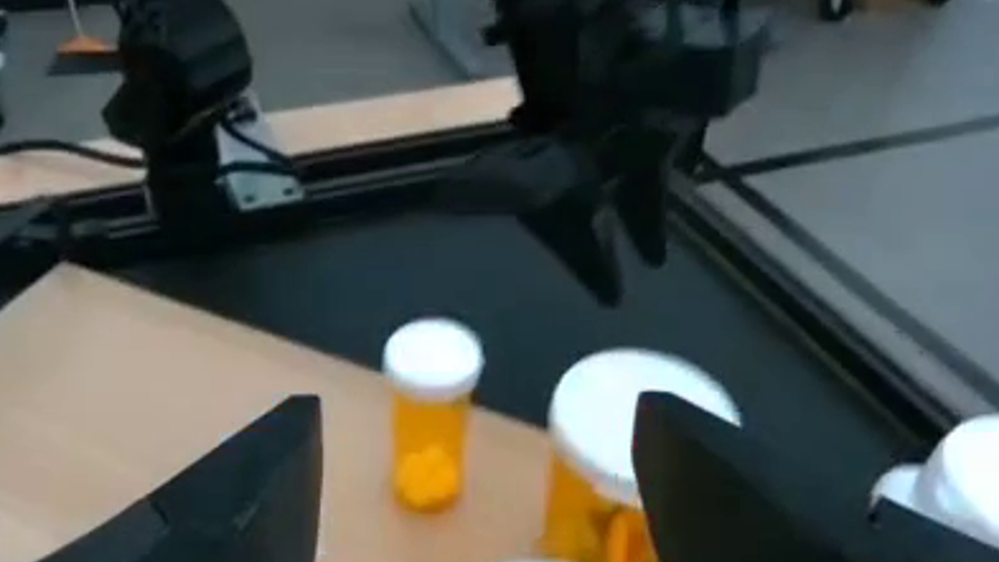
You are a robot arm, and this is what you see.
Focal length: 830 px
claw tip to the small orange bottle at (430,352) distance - 11.9 cm.
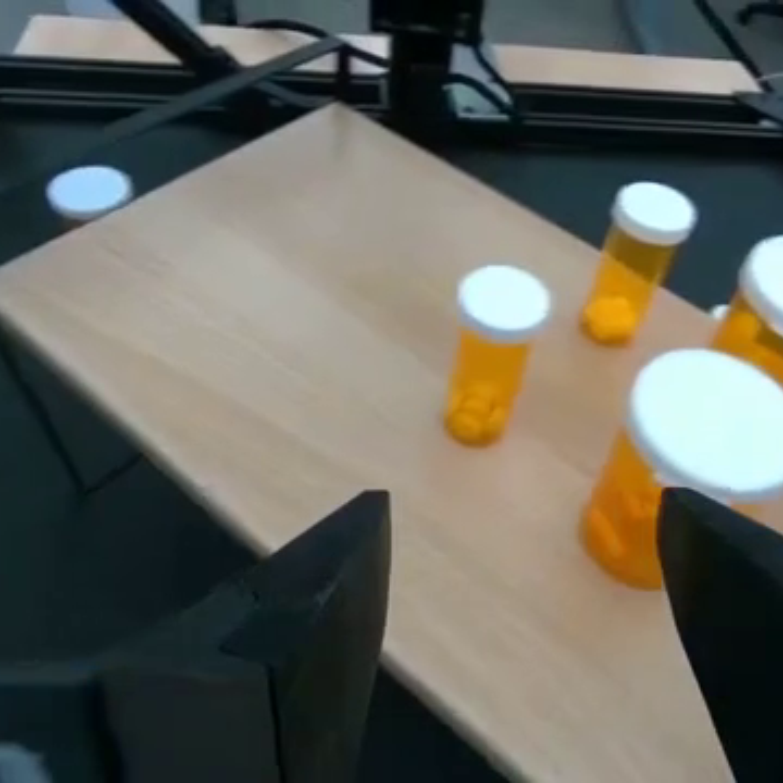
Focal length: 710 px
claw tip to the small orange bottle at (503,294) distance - 10.5 cm.
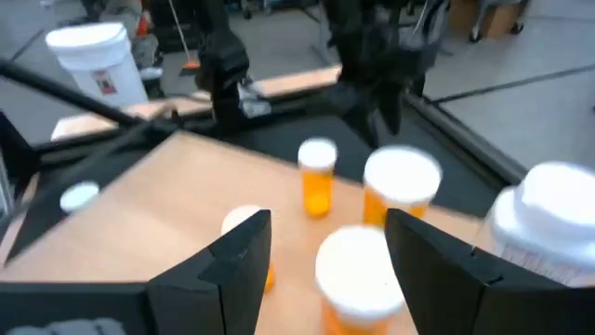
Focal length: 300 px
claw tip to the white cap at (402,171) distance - 9.6 cm.
